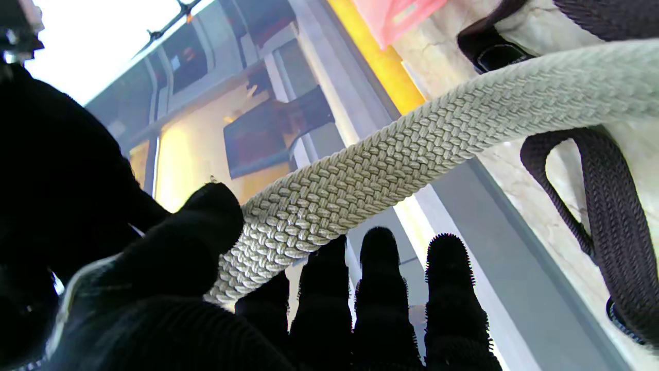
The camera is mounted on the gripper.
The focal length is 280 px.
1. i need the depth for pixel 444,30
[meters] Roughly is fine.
approx. 0.33 meters
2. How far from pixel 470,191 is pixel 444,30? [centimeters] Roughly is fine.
approx. 23 centimeters
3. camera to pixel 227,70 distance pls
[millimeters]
approx. 775 millimeters
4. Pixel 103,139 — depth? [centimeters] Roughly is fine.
approx. 17 centimeters
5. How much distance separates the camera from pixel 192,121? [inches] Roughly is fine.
approx. 29 inches
